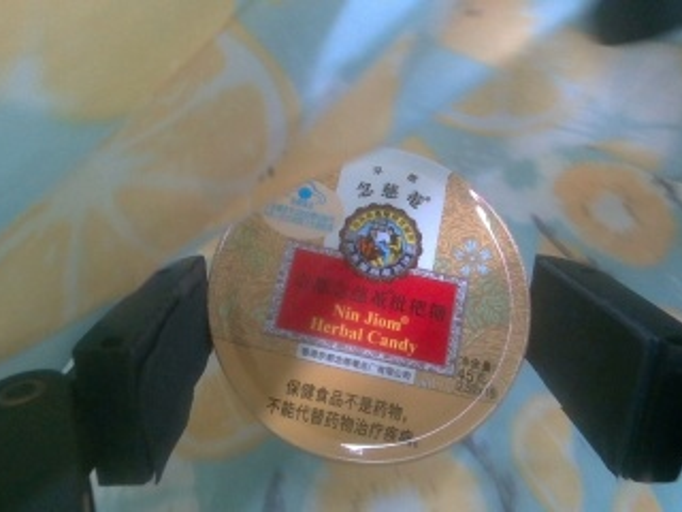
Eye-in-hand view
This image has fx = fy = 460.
How far is the spot at column 188, row 116 from where the picture was taken in centimeters?

16.6 cm

I'd like the distance from the camera to the round gold tin seen at column 367, row 342. Use centimeters.

8.3 cm

Which is the closer of the two, the orange-slice print cloth bag seen at column 33, row 137 or the spot at column 60, row 321?

the spot at column 60, row 321

